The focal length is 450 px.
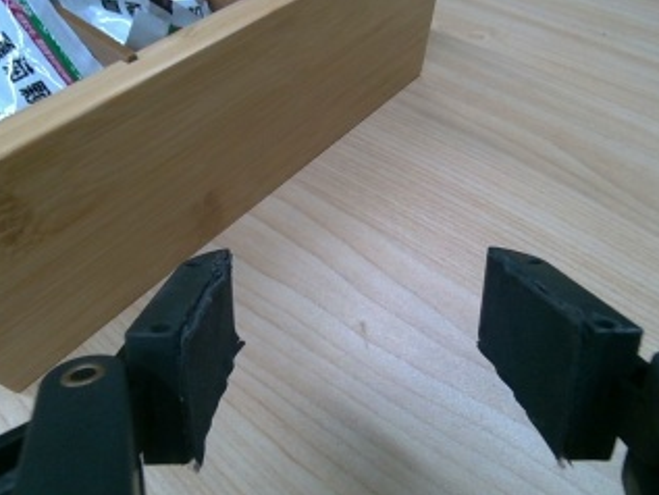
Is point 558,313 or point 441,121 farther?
point 441,121

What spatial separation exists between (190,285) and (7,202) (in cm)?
5.9

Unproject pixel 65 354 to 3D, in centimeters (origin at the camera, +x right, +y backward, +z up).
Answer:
(-8.8, -14.7, -3.6)

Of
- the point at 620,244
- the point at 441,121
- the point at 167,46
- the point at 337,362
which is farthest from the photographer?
the point at 441,121

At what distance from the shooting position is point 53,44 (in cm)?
13.3

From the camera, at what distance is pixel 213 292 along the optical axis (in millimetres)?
81

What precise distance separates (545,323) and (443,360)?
0.078m

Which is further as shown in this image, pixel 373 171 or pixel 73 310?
pixel 373 171

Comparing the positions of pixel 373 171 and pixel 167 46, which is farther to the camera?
pixel 373 171

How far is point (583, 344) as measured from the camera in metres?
0.068

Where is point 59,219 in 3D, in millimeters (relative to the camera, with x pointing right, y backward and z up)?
(-72, -118, 7)

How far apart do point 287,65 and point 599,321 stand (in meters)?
0.128

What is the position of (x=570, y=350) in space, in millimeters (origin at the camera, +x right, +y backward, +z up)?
(37, -70, -16)

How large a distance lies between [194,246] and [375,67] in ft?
0.370

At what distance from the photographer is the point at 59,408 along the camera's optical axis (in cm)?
5.6

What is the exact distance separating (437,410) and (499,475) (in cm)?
2.4

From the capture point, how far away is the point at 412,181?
198mm

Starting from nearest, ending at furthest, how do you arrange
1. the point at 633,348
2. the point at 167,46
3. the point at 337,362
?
the point at 633,348
the point at 167,46
the point at 337,362

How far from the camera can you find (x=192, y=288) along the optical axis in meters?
0.080

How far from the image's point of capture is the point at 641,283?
0.169m

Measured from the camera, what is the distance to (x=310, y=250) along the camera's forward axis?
175 mm

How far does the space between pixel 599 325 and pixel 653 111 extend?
217 millimetres

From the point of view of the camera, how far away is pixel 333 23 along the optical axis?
0.164 metres
